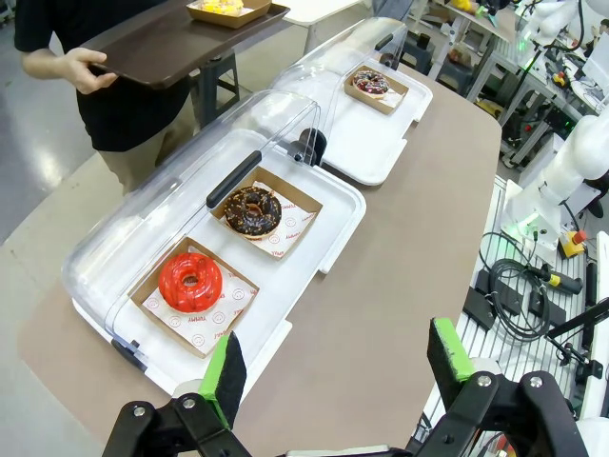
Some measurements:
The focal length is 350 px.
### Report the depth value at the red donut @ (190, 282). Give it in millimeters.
476 mm, roughly.

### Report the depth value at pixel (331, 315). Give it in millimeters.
519 mm, roughly.

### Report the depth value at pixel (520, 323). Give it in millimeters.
732 mm, roughly.

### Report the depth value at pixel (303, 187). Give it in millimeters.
624 mm, roughly.

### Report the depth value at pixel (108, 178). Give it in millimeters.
1588 mm, roughly.

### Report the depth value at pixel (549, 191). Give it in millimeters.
759 mm, roughly.

